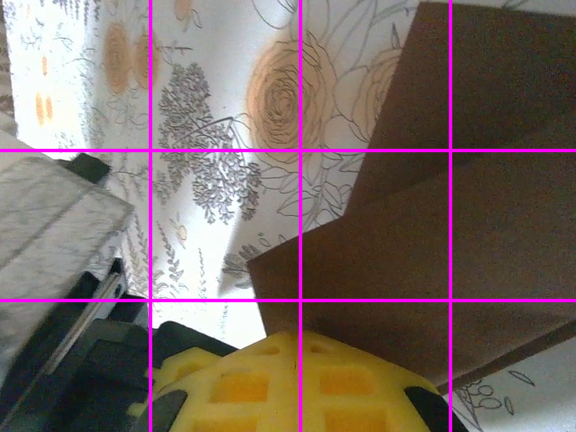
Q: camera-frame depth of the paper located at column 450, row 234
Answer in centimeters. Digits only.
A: 6.6
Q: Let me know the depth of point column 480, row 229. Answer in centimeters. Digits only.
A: 6.4
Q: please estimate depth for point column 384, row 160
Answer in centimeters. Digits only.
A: 8.8
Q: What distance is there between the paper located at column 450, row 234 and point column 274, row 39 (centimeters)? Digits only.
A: 8.6
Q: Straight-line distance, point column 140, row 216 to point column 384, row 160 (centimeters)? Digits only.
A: 16.6
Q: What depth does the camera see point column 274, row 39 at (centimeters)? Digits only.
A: 11.5
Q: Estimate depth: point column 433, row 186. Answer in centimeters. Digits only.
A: 6.5
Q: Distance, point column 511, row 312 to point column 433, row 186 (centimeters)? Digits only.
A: 3.0
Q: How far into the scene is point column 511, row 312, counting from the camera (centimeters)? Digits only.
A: 6.8
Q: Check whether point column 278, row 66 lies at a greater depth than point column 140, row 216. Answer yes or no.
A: no
